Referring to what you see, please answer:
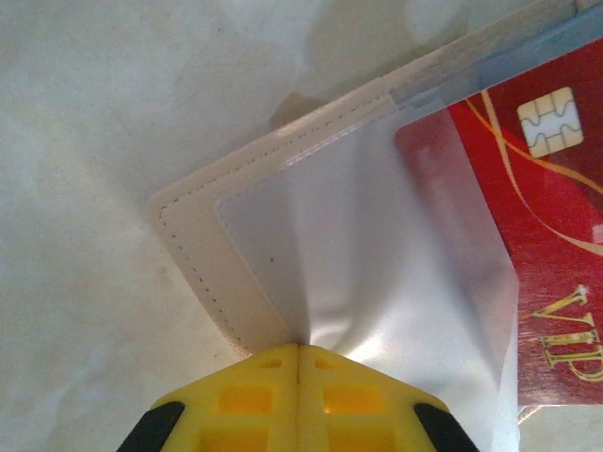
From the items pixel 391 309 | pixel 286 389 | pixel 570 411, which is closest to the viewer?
pixel 286 389

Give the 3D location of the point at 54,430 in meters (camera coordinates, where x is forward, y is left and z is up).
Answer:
(0.094, 0.062, -0.052)

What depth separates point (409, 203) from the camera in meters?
0.08

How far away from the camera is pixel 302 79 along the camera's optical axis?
0.08 m

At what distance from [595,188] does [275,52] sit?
6.7 cm

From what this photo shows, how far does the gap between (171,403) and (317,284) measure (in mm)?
39

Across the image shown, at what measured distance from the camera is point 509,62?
0.08 meters

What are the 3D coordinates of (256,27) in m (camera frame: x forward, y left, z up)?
(0.075, 0.008, 0.041)

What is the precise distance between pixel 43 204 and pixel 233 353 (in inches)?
2.18

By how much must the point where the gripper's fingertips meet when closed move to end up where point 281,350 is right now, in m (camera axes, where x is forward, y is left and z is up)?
(-0.008, 0.004, 0.006)

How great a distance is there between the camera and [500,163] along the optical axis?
0.07 meters

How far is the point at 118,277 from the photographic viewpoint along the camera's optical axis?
0.280 ft

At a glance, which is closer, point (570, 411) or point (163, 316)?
point (163, 316)

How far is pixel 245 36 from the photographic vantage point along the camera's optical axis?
0.246 ft

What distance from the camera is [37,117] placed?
0.244ft

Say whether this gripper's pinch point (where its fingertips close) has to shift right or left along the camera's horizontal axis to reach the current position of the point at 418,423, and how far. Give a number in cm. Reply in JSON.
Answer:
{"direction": "right", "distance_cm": 1.9}

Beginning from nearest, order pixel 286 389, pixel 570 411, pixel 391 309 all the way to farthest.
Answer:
1. pixel 286 389
2. pixel 391 309
3. pixel 570 411

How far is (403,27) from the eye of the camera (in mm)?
78

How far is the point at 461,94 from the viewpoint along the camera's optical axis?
0.08 m

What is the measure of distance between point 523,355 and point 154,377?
93mm

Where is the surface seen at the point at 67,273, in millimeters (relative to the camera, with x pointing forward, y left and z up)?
(84, 52, -10)

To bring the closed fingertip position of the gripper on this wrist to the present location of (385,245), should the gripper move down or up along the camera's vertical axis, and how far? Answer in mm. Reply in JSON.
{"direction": "up", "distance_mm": 31}

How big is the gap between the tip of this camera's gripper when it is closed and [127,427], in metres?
0.05

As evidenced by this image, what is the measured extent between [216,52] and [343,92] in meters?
0.03

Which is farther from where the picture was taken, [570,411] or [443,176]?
[570,411]
